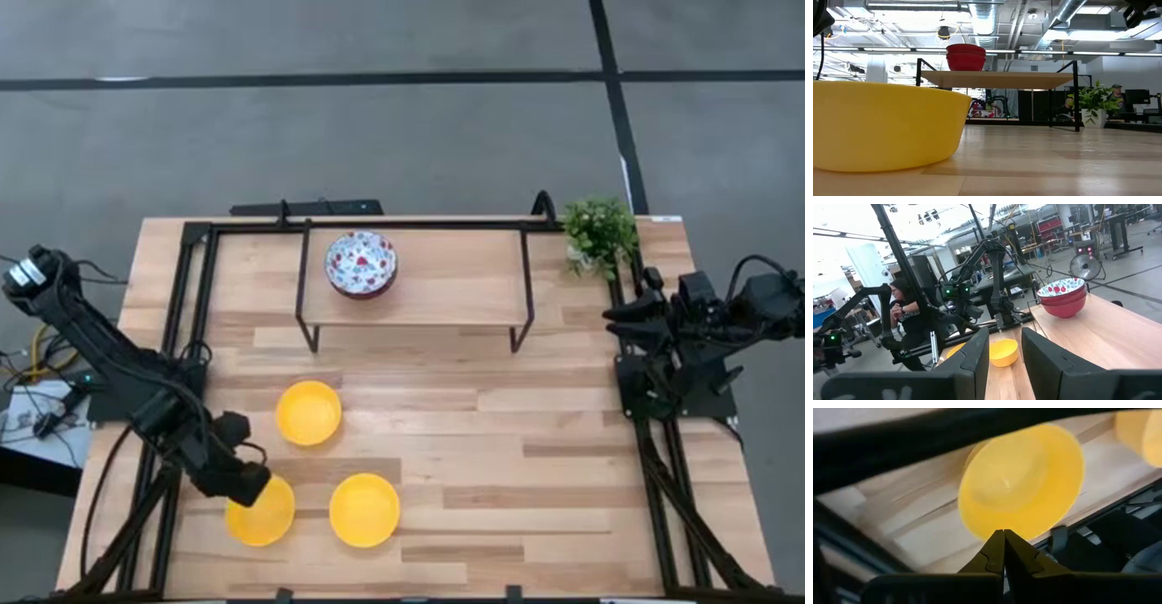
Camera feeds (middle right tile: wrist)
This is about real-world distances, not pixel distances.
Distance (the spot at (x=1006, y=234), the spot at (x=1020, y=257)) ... 26 cm
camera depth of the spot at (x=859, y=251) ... 374 cm
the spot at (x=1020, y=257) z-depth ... 171 cm
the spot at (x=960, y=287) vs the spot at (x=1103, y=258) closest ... the spot at (x=960, y=287)
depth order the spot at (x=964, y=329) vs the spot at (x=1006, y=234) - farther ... the spot at (x=1006, y=234)
